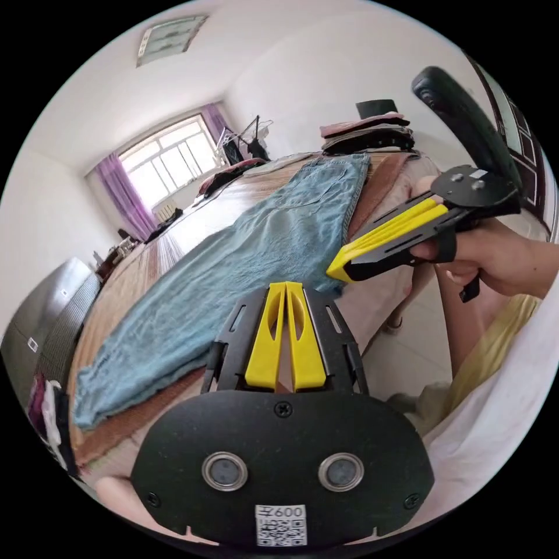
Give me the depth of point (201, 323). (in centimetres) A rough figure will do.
32 centimetres

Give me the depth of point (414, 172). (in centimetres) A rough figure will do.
50 centimetres

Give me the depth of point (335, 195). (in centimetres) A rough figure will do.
47 centimetres

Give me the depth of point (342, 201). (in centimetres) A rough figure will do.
43 centimetres

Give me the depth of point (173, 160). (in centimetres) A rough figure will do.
359 centimetres

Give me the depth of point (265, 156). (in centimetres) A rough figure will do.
327 centimetres

